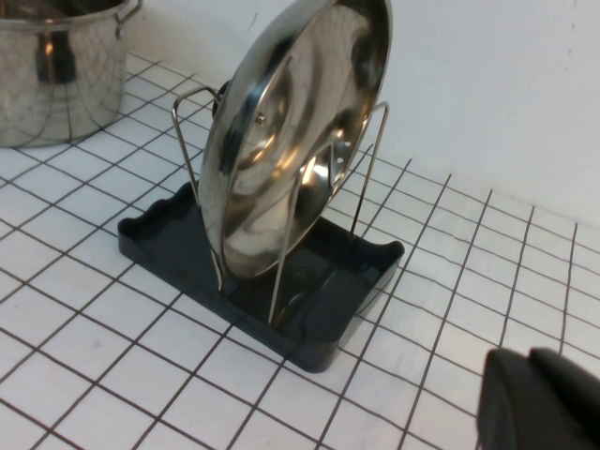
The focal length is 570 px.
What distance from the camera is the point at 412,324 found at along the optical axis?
47.3cm

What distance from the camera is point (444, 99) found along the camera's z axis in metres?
0.62

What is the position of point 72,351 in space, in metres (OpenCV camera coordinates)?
(-0.153, 0.077, 0.389)

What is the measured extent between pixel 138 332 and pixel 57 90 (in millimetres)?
248

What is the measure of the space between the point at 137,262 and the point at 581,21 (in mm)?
455

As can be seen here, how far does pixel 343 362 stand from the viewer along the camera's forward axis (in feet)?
1.40

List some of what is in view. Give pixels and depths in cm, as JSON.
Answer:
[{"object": "rack", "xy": [328, 310], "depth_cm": 46.6}, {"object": "lid", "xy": [292, 141], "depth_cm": 43.1}]

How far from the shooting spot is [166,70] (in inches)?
27.90

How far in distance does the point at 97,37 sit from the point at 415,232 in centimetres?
34.9

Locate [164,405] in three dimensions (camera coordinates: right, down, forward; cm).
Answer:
(-8.7, 11.0, 37.3)

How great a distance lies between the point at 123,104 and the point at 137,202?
17.0 centimetres

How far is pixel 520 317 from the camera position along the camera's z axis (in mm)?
507

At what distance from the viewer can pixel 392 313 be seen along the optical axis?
47.7cm

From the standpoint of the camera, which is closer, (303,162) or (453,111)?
(303,162)

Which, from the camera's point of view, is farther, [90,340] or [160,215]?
[160,215]

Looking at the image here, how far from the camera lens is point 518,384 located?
9.8cm

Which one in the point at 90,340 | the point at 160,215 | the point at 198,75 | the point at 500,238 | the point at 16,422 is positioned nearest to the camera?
the point at 16,422

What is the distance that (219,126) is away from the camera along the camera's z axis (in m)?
0.31
